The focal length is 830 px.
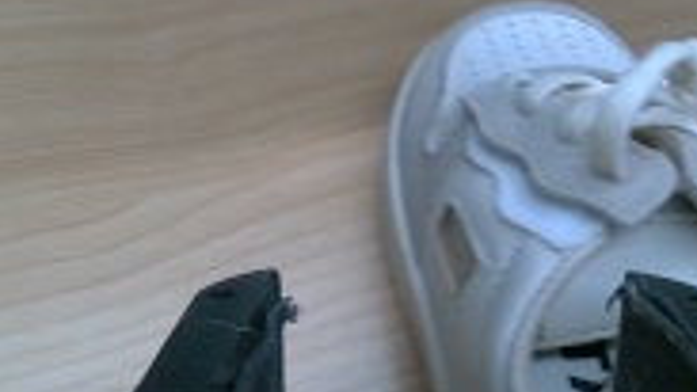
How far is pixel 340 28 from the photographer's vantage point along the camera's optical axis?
261 mm

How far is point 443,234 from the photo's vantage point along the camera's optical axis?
0.167 m

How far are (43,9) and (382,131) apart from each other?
10.9 centimetres

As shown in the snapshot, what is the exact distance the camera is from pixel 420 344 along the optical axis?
185mm

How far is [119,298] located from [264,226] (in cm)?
4.0

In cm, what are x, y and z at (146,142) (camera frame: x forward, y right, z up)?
(22.7, -5.4, 1.4)

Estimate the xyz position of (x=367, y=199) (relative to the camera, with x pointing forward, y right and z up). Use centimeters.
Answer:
(22.1, 0.5, -0.1)

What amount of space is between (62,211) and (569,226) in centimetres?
13.4

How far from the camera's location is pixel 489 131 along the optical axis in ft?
0.538

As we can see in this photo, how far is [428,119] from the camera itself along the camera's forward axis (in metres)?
0.194

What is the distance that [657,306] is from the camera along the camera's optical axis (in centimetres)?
9.3

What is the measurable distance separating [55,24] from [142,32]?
26 millimetres

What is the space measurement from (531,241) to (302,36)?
0.469 feet

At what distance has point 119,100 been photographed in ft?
0.774

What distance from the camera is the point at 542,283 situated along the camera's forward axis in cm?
12.4

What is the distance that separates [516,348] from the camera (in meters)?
0.123

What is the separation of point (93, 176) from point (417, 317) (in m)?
0.094

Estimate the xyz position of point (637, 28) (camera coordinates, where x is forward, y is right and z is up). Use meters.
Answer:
(0.271, 0.094, 0.053)
